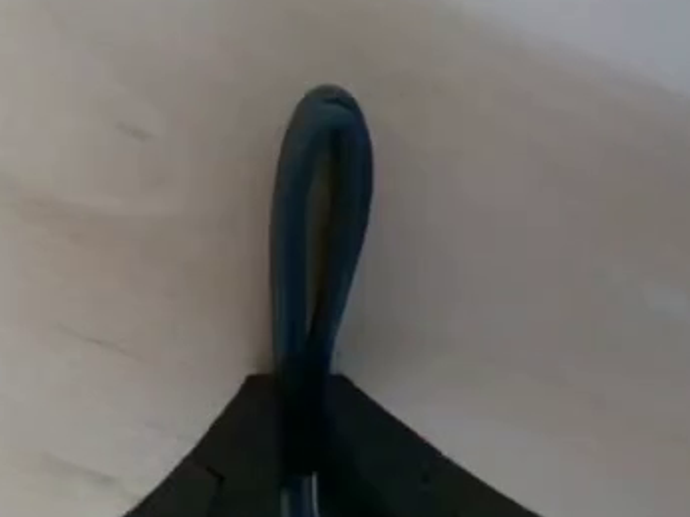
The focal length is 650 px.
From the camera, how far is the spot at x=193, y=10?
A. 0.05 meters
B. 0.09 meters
B
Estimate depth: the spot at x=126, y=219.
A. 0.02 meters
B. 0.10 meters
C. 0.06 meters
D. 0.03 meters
B
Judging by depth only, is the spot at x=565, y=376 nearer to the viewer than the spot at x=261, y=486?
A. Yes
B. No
B
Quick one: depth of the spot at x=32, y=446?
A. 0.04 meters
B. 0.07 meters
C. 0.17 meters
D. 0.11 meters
D
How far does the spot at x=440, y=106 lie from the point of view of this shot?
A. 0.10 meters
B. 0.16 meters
A
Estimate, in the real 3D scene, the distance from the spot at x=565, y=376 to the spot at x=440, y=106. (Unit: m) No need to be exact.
0.05 meters
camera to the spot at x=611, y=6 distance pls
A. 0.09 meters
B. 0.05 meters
A
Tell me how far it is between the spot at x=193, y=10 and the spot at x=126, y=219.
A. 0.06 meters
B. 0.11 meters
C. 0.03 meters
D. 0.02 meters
C
